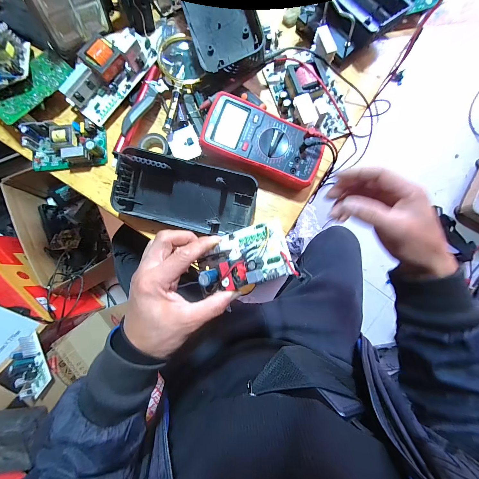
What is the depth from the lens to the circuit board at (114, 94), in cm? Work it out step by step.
Edge pixels: (160, 26), (85, 117)
Physical size across the line of sight ≈ 19.3 cm
Size in the image = √((160 - 85)² + (117 - 26)²) = 118 px
Focal length ≈ 230 px
Distance from the camera = focal length × physical size / size in the image = 230 × 19.3 / 118 = 37.6 cm
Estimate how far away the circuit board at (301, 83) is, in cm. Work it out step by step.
Edge pixels: (291, 48), (329, 138)
Physical size across the line of sight ≈ 15.8 cm
Size in the image = √((329 - 291)² + (138 - 48)²) = 98 px
Distance from the camera = focal length × physical size / size in the image = 230 × 15.8 / 98 = 37.1 cm
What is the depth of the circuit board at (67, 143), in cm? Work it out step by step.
Edge pixels: (21, 144), (106, 141)
Physical size across the line of sight ≈ 14.1 cm
Size in the image = √((106 - 21)² + (144 - 141)²) = 85 px
Distance from the camera = focal length × physical size / size in the image = 230 × 14.1 / 85 = 38.2 cm
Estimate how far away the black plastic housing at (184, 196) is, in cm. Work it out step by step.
Edge pixels: (115, 179), (254, 213)
Physical size across the line of sight ≈ 22.1 cm
Size in the image = √((254 - 115)² + (213 - 179)²) = 143 px
Distance from the camera = focal length × physical size / size in the image = 230 × 22.1 / 143 = 35.5 cm
